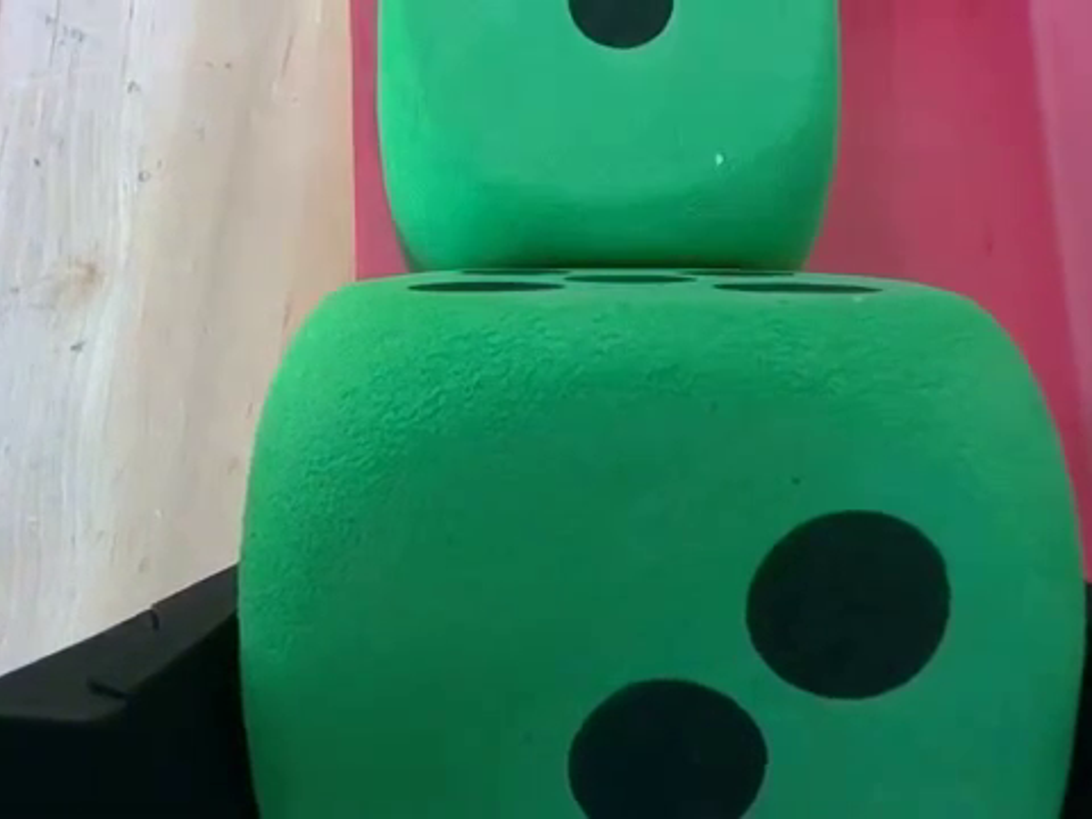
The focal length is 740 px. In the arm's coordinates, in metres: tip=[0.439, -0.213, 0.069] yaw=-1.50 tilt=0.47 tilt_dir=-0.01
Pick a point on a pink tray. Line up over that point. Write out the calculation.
Pink tray: at (1059, 185)
Going straight down, the gripper lands at: (629, 544)
Offset right in the image ≈ 0.127 m
Offset up in the image ≈ 0.091 m
Image right, in the arm's axes = (cos(yaw), sin(yaw)) = (cos(-1.50), sin(-1.50)) = (0.071, -0.997)
Image up, in the arm's axes = (-sin(yaw), cos(yaw)) = (0.997, 0.071)
Move = offset right × image right + offset up × image up = 0.127 × (0.071, -0.997) + 0.091 × (0.997, 0.071) = (0.100, -0.120) m
Goal = tip + move = (0.439, -0.213) + (0.100, -0.120) = (0.539, -0.333) m
Length of the move = √(0.100² + (-0.120)²) = 0.156 m
Lined up to begin with (within 0.02 m)? 0.156 ≥ 0.02, so no
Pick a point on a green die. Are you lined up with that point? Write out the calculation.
Green die: at (663, 556)
Going straight down, the gripper lands at: (629, 544)
Offset right in the image ≈ -0.004 m
Offset up in the image ≈ 0.001 m
Image right, in the arm's axes = (cos(yaw), sin(yaw)) = (cos(-1.50), sin(-1.50)) = (0.071, -0.997)
Image up, in the arm's axes = (-sin(yaw), cos(yaw)) = (0.997, 0.071)
Move = offset right × image right + offset up × image up = -0.004 × (0.071, -0.997) + 0.001 × (0.997, 0.071) = (0.001, 0.004) m
Goal = tip + move = (0.439, -0.213) + (0.001, 0.004) = (0.440, -0.209) m
Length of the move = √(0.001² + 0.004²) = 0.004 m
Lined up (within 0.02 m)? 0.004 < 0.02, so yes
